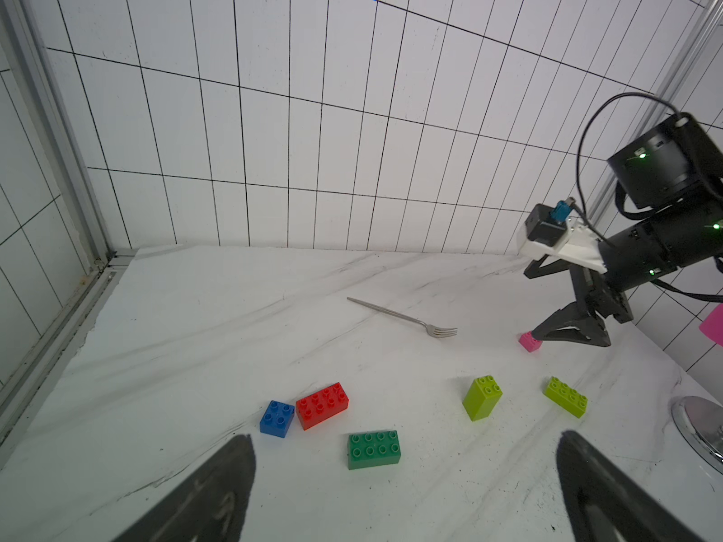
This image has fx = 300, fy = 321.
How far off is the dark green brick at pixel 373,448 from point 75,181? Measure in cm. Tell me briefly.
Answer: Close to 62.6 cm.
Please report the distance between the lens and the dark green brick at pixel 373,448. Measure in cm. Tell me briefly.
Answer: Roughly 37.0 cm.
Say how much deeper point 256,76 sits than point 549,329. Measure in cm. Answer in a sentence.
Answer: It's 21.1 cm deeper.
Estimate how far from the lens point 75,181 is. Measure in cm. Tell me briefly.
Answer: Close to 56.9 cm.
Depth to point 138,435, please. Measure in cm. Answer in a sentence.
Answer: I'd estimate 36.7 cm.
Estimate the camera's range to point 650,391. Measure in cm. Tell me briefly.
Answer: Around 52.1 cm.
Tell me if point 88,241 is beyond 33 cm from the camera.
Answer: yes
